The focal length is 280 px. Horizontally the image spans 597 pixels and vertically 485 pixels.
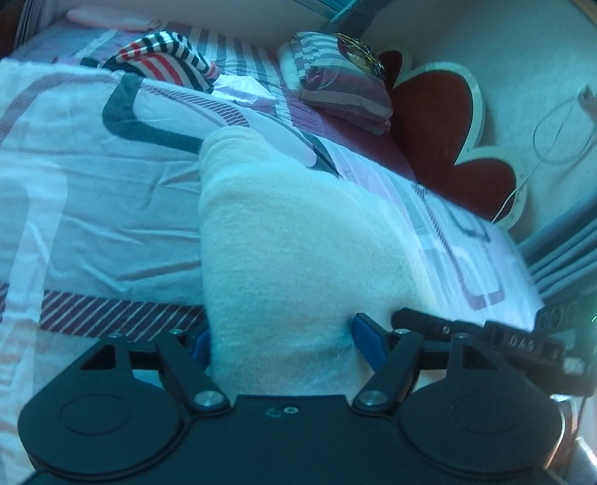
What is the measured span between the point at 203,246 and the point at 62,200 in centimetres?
9.7

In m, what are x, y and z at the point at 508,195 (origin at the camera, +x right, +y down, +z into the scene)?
(0.857, -0.230, 0.834)

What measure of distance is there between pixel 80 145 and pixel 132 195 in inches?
2.58

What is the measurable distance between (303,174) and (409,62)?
1.653 m

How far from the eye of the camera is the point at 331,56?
1.028 meters

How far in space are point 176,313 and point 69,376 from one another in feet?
0.272

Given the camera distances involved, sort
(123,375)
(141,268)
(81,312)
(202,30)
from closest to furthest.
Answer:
(123,375), (81,312), (141,268), (202,30)

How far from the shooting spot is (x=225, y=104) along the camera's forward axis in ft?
0.873

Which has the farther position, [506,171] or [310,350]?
[506,171]

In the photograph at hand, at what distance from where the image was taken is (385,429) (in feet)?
0.164

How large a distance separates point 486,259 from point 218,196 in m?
0.566

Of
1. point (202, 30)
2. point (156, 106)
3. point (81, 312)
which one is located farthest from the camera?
point (202, 30)

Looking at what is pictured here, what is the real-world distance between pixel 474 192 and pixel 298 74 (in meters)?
0.935

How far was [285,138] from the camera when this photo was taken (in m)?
0.286

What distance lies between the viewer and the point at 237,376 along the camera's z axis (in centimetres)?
10.7

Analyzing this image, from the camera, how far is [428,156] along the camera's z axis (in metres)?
1.172

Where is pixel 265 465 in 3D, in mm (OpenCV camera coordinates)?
(-5, 40, 41)

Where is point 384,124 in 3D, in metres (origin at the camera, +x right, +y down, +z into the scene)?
(0.446, -0.621, 1.175)

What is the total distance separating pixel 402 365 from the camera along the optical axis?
7.2 cm

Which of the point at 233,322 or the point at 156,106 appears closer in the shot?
the point at 233,322

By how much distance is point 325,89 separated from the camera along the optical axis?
1.036 metres

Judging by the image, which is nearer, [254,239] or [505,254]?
[254,239]

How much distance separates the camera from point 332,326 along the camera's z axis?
0.137m
